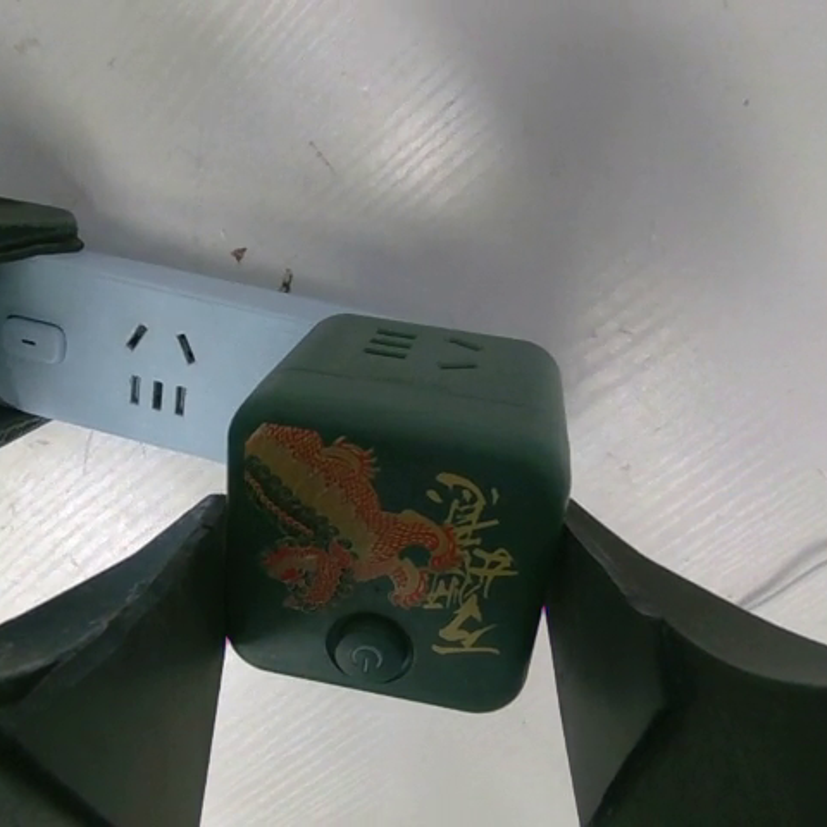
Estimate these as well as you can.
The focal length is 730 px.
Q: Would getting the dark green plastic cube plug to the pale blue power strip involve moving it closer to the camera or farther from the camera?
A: farther
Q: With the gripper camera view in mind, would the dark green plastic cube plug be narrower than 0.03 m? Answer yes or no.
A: no
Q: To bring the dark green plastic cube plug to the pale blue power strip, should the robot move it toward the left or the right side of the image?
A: left
